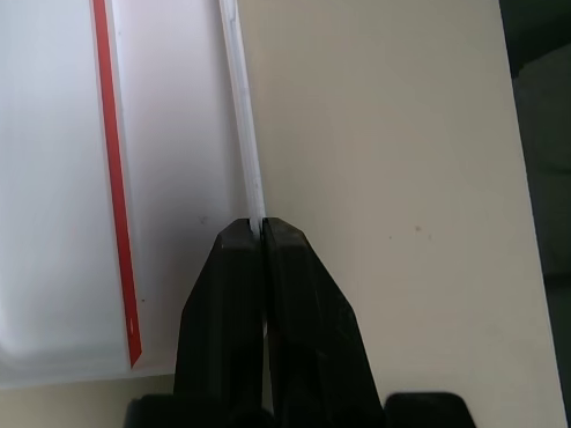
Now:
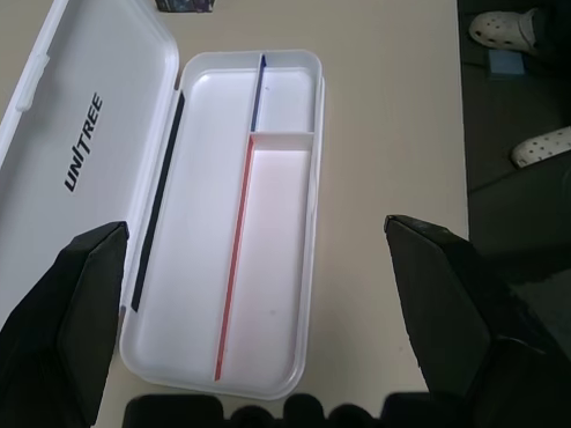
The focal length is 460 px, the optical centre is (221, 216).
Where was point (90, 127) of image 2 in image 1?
out of view
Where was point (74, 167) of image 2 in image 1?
out of view
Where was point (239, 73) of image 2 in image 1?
out of view
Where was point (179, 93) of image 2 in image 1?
out of view
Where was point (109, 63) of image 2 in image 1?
out of view
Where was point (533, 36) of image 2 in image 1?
out of view
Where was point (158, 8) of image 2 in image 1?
out of view
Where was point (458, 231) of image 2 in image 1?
[496, 15]
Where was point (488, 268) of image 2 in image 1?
on the gripper
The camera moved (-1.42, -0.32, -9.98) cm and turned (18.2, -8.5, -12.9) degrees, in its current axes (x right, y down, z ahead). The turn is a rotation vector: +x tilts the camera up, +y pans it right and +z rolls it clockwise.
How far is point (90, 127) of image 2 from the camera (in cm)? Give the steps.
Same point in image 1: out of view, so can't triangulate
Depth ≈ 22.2 cm
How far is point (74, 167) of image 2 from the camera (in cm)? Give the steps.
Same point in image 1: out of view, so can't triangulate
Depth ≈ 21.1 cm
